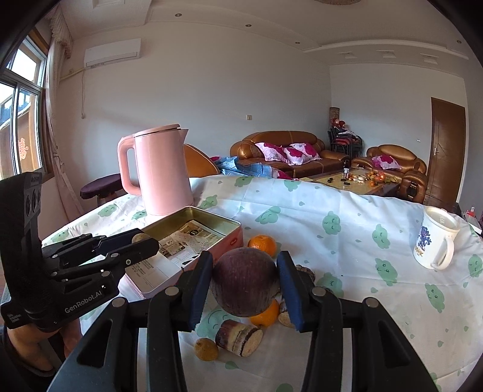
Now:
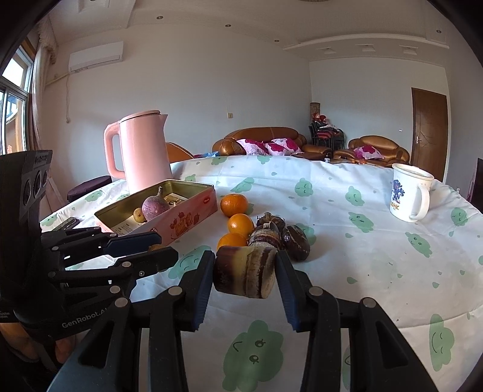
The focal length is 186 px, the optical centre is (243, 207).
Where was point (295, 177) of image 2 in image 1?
[323, 209]
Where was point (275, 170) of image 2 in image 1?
[303, 200]
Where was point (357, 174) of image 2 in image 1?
[385, 210]
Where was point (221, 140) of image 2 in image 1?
[239, 142]
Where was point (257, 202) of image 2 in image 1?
[285, 240]
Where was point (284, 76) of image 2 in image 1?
[304, 79]
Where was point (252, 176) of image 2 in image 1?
[279, 205]
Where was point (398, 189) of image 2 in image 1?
[426, 237]
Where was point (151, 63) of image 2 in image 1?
[169, 61]
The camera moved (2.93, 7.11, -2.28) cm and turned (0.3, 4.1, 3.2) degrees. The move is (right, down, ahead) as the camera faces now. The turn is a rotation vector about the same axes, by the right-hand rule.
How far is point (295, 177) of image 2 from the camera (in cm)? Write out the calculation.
Same point in image 1: (323, 209)
Lens distortion: too large to triangulate
Depth ≈ 43.8 cm
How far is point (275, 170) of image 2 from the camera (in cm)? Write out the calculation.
Same point in image 1: (303, 200)
Lens distortion: small
With the camera's turn undone = (303, 200) rotated by (-0.3, -4.1, -3.2) degrees = (288, 198)
Parallax in y = 198 - 170 = 28 px
Pixels from centre = 198 - 207 = -9 px
Depth = (focal length · move down - pixels from centre · move ahead) / parallax = (186 · 7.11 - (-9) · (-2.28)) / 28 = (1322.46 - 20.52) / 28 = 1301.94 / 28 = 46.5 cm
